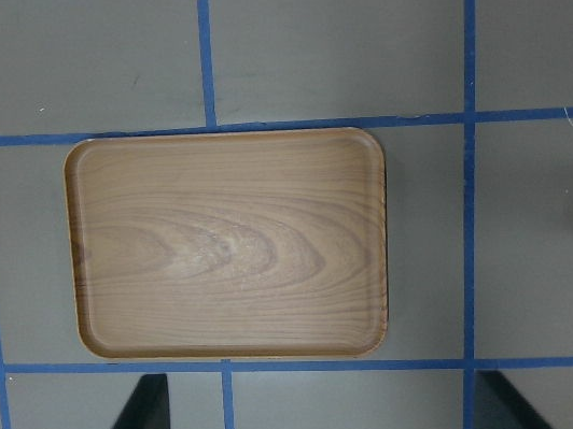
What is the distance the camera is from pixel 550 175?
46.5 cm

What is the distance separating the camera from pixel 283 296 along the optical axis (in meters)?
0.495

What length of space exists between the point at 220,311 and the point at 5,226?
234 millimetres

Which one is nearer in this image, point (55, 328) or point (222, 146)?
point (222, 146)

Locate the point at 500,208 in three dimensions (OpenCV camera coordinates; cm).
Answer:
(20.1, -0.6, 47.2)

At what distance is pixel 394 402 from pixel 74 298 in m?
0.340

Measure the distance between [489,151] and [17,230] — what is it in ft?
1.537

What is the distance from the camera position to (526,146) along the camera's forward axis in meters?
0.462

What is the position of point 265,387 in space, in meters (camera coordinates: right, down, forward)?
(-0.021, 0.177, 0.512)

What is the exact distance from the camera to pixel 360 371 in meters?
0.503

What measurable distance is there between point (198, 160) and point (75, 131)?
0.409 feet

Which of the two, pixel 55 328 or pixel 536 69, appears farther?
pixel 55 328

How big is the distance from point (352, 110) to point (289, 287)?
0.598ft

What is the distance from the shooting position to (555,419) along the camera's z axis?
1.640 feet

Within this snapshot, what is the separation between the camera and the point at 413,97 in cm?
46.1

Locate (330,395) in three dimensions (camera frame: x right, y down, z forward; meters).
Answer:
(0.044, 0.183, 0.509)

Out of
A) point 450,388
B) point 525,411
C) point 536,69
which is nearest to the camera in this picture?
point 525,411

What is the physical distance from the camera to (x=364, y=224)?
0.479 m

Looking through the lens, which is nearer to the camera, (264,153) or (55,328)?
(264,153)

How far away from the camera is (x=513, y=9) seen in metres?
0.445

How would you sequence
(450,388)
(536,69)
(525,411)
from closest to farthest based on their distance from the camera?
(525,411) < (536,69) < (450,388)

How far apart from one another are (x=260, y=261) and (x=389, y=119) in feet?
0.604

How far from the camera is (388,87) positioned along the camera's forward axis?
0.461m
